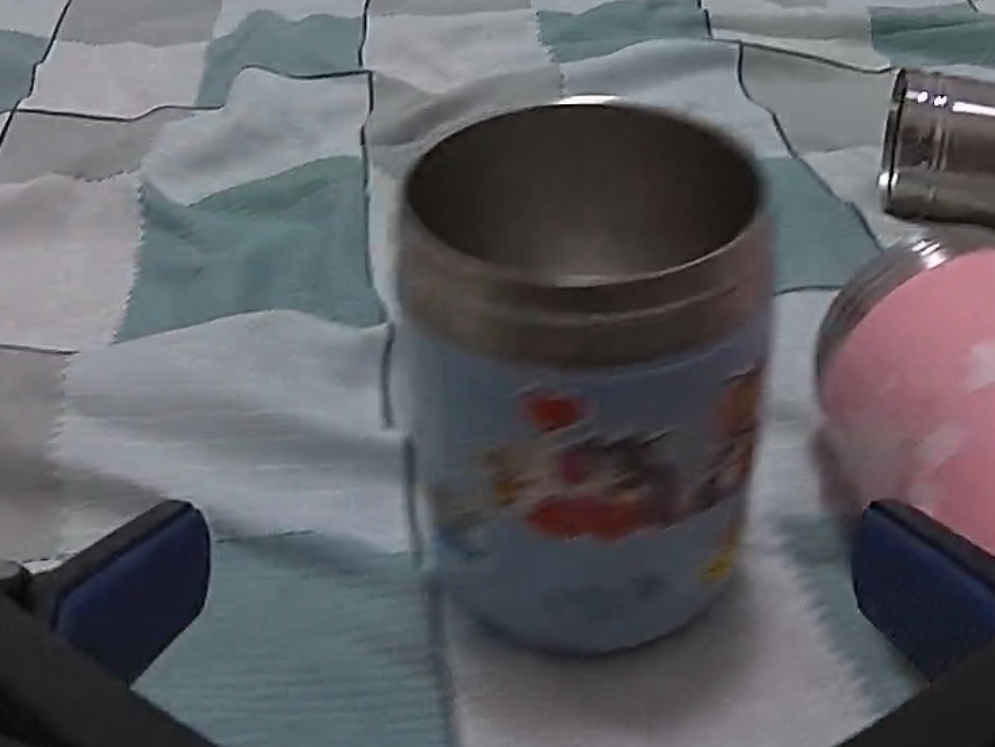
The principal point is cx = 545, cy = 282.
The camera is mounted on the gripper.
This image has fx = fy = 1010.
What is the position of the blue cartoon cup in centimeters, measured from the camera along the axes x right, y up, z backward? -> 0.9, -2.6, -18.7
